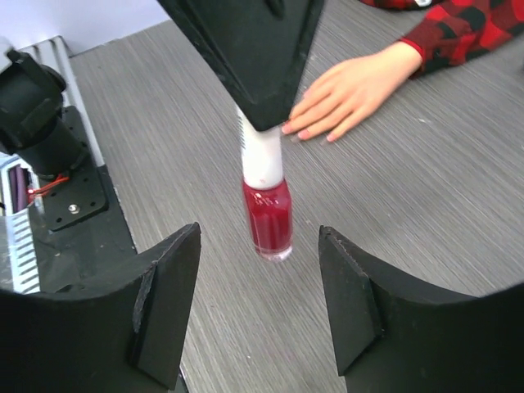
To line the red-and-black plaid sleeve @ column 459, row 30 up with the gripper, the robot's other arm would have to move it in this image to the left.
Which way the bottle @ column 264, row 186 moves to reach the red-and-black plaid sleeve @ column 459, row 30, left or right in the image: right.
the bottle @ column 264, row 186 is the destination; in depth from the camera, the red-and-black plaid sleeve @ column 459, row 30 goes closer
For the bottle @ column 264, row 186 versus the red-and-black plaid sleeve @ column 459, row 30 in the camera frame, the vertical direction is down.
